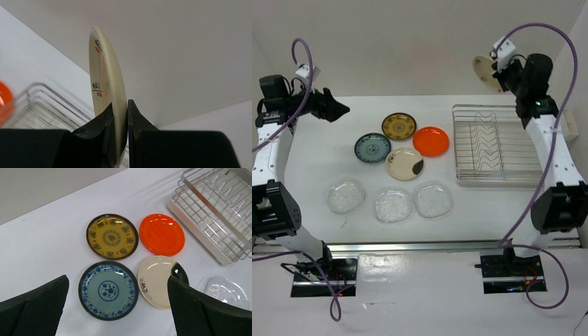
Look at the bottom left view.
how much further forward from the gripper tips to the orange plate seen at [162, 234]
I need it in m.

Approximately 0.318m

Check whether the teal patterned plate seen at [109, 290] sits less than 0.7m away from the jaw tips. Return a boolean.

True

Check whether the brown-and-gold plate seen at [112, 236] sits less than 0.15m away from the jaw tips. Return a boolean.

False

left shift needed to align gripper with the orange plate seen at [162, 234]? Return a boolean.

False

